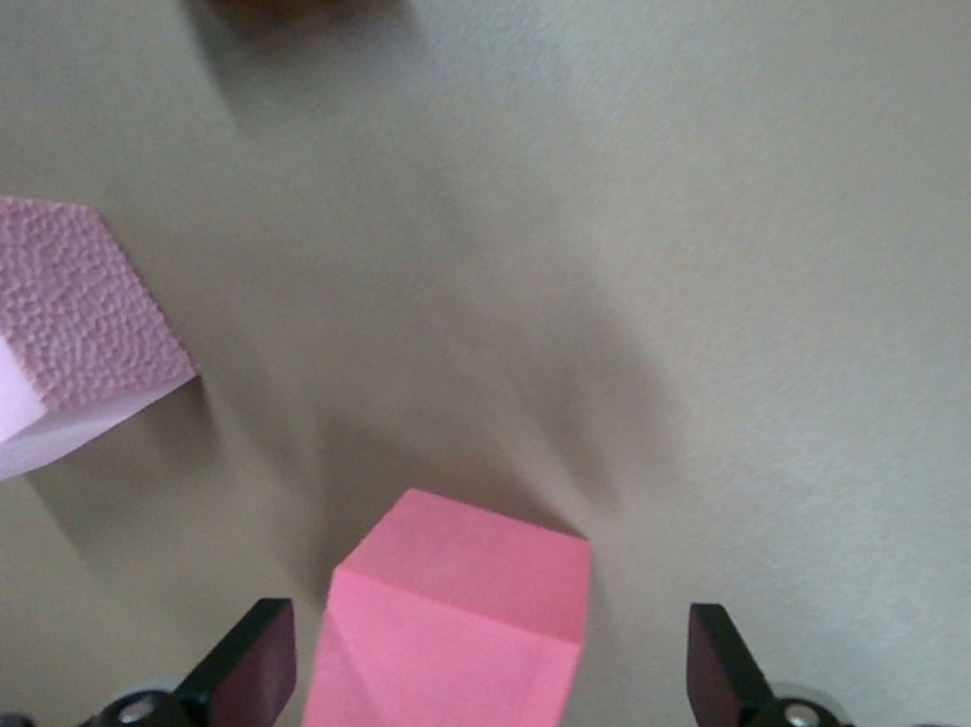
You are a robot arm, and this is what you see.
<question>Is the separation between the paler pink block at (54, 334) and the tool tip below 10 inches?
(A) No
(B) Yes</question>
<answer>B</answer>
<question>Camera-to-rose-pink block at (447, 646) range?
(A) 13 inches
(B) 20 inches
(C) 9 inches
(D) 6 inches</question>
<answer>D</answer>
